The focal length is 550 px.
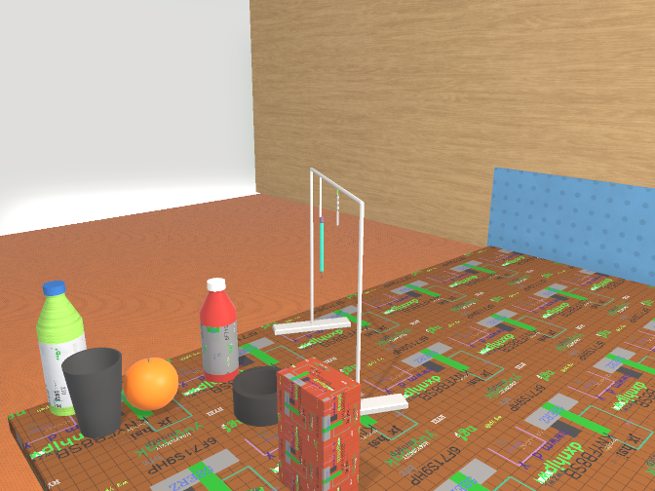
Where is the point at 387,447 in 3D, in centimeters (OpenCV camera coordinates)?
(8.4, 28.6, 77.1)

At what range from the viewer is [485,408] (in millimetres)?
864

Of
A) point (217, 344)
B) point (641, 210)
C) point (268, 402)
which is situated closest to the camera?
point (268, 402)

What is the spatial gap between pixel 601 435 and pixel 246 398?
1.717 feet

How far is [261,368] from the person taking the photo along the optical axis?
883mm

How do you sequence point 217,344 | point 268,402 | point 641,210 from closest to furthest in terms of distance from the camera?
point 268,402
point 217,344
point 641,210

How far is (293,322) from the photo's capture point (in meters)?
1.13

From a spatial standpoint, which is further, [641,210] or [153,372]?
[641,210]

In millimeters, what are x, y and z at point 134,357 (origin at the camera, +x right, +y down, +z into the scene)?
(-936, 540, 2632)

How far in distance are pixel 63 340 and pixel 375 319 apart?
2.041ft

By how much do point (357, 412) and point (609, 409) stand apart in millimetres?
470

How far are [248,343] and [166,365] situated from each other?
24.2 cm

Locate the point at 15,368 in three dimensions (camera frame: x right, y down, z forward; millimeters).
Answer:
(-1448, 572, 2519)

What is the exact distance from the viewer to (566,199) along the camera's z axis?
4.919 feet

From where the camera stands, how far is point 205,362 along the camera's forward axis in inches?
36.64

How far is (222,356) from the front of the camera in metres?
0.92

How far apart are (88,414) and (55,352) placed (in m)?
0.11

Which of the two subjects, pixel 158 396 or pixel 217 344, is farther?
pixel 217 344

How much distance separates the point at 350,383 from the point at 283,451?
137 mm

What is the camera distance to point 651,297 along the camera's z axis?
1308 mm

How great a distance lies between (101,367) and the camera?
821 millimetres

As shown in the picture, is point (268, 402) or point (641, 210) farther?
point (641, 210)

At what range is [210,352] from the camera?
0.92 m
